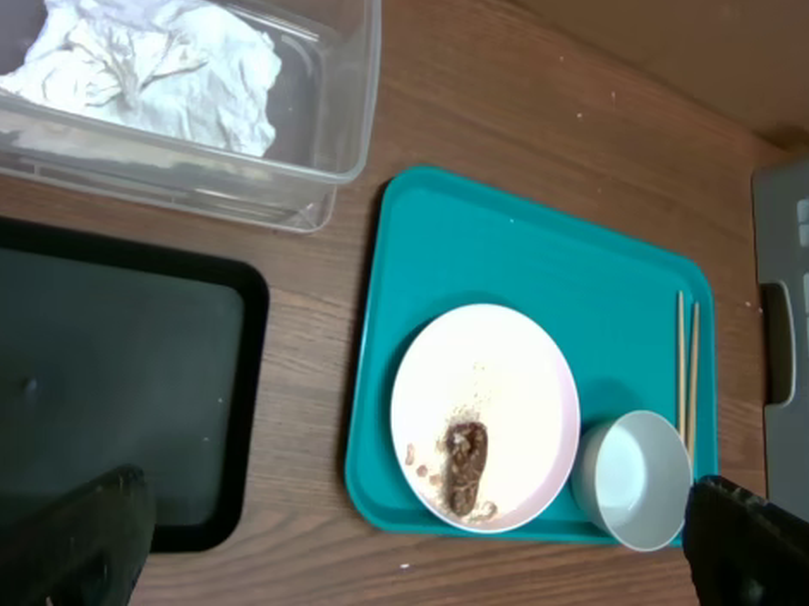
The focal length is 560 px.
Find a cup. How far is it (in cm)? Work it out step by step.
Position in the image: (631, 474)
Edges: (619, 541), (646, 410)
Apparent size = sqrt((646 - 619)**2 + (541 - 410)**2) = 134 px
Actual size ~ 12.3 cm
Depth = focal length * actual size / apparent size = 560 * 12.3 / 134 = 51.4 cm
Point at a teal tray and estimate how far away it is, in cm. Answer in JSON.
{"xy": [478, 246], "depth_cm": 51.9}
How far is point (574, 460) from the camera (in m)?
0.516
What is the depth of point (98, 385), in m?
0.359
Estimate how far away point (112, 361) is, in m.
0.366
